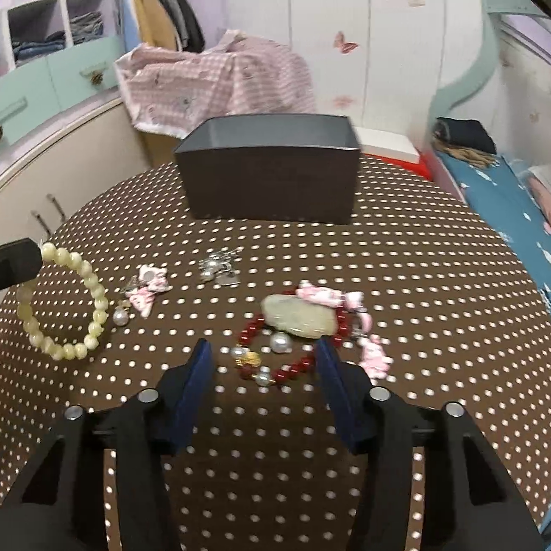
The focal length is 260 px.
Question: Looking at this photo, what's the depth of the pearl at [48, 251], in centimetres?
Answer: Approx. 9.9 cm.

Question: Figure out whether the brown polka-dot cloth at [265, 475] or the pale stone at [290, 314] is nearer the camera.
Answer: The brown polka-dot cloth.

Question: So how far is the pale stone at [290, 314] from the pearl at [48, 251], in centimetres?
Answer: Approx. 13.5 cm.

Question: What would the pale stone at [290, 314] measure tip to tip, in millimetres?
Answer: Approx. 45 mm.

